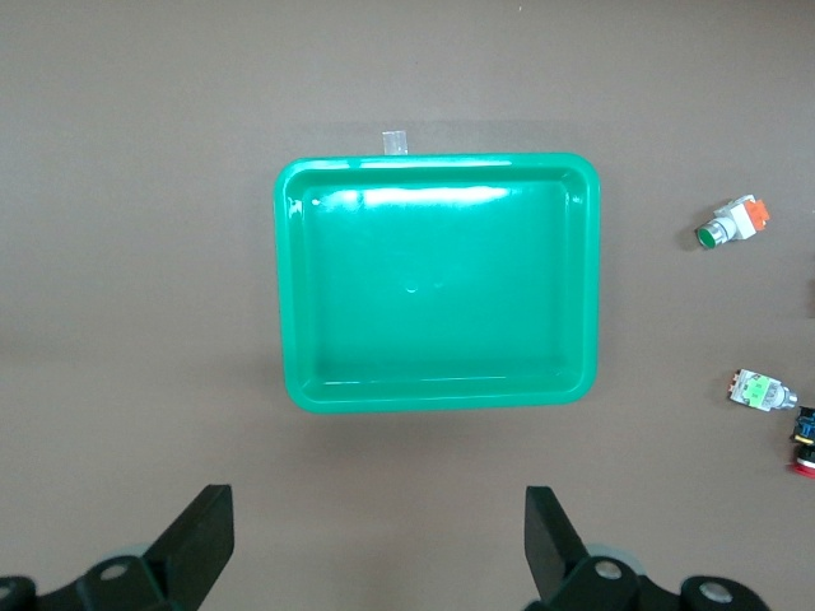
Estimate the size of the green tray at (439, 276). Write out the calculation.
Actual size ≈ 33.1 cm
Edges: (279, 287), (597, 277)
Size in the image = sqrt((597 - 279)^2 + (287 - 277)^2) = 318 px
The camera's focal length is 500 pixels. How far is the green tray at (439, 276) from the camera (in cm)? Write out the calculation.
Distance from the camera = focal length * actual size / size in the image = 500 * 33.1 / 318 = 52.0 cm
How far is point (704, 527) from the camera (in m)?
0.591
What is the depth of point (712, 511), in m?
0.589
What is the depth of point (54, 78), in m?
0.497
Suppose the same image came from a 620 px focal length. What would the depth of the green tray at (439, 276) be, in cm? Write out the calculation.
Distance from the camera = focal length * actual size / size in the image = 620 * 33.1 / 318 = 64.5 cm
